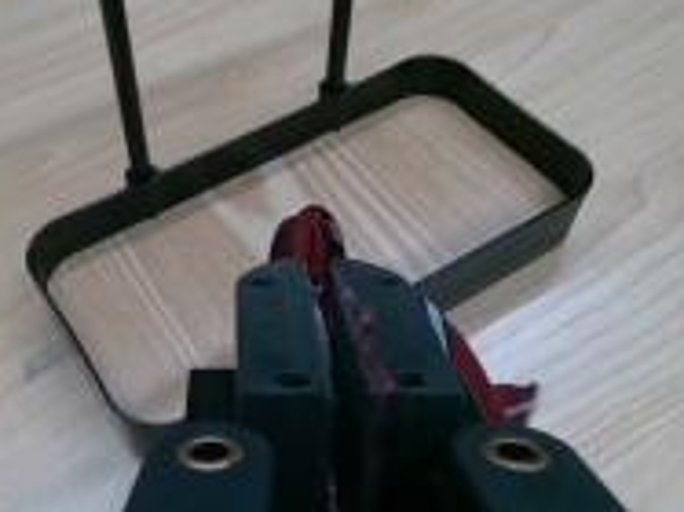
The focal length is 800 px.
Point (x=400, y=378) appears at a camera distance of 8.2 centimetres.
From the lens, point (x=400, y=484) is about 8.0 centimetres away.
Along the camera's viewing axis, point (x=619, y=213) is 33.7 centimetres out.
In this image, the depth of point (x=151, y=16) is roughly 41.1 centimetres.
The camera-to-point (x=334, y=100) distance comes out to 33.1 centimetres.
